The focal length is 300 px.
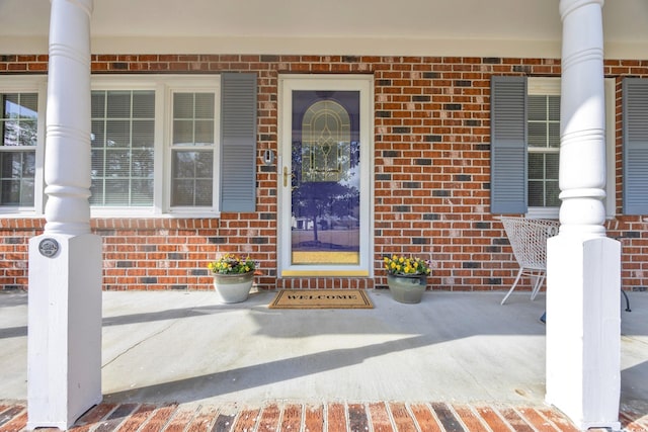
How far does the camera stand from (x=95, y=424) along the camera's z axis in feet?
4.00

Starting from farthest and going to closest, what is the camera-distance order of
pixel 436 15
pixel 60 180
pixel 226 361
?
pixel 436 15 → pixel 226 361 → pixel 60 180

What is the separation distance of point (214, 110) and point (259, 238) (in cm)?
149

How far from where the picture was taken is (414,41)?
320 cm

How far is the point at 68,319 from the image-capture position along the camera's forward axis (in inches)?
47.4

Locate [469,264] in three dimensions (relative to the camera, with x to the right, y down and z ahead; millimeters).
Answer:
(1565, 524, 3246)

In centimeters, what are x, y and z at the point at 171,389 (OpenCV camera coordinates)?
(-74, 84, 146)

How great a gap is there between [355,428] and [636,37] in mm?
4606

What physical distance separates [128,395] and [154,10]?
3.10m

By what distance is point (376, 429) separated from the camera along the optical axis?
119 centimetres

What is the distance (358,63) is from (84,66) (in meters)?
2.57

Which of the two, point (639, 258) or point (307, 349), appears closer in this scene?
point (307, 349)

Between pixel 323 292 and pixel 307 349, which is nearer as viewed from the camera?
pixel 307 349

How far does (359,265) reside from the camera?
131 inches

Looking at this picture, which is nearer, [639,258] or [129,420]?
[129,420]

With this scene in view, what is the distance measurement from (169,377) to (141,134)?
2.76m

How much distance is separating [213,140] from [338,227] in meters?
1.69

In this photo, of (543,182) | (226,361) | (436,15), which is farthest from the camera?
(543,182)

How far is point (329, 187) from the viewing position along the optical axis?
11.0 feet

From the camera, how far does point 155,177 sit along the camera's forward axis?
3.26m

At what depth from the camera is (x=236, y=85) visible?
3.19m

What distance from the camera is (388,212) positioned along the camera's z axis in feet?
10.7

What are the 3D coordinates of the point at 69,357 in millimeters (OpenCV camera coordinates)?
(-1020, 568, 1207)
